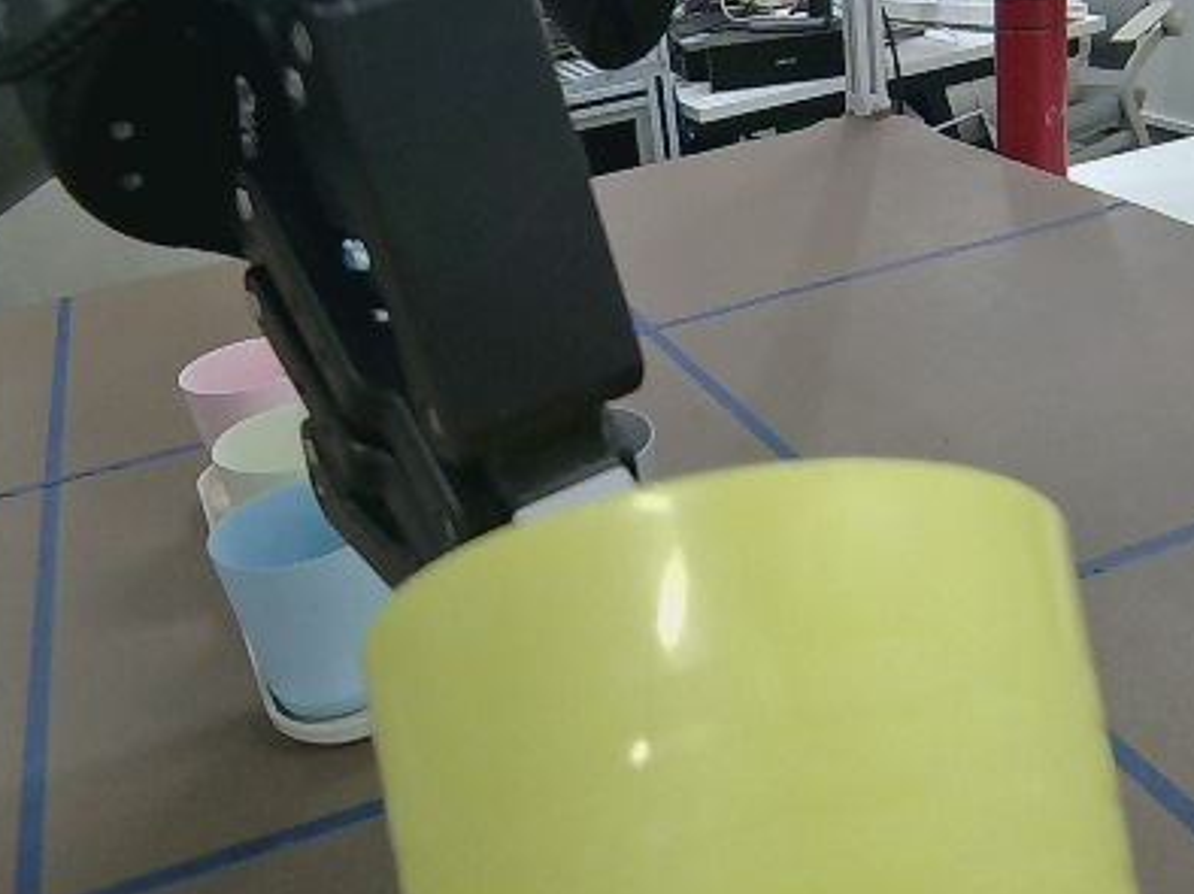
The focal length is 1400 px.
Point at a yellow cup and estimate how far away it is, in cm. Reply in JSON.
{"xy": [750, 786], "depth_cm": 13.2}
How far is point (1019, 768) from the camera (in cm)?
13.8
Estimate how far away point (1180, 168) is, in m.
1.437
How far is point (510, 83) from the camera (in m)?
0.183
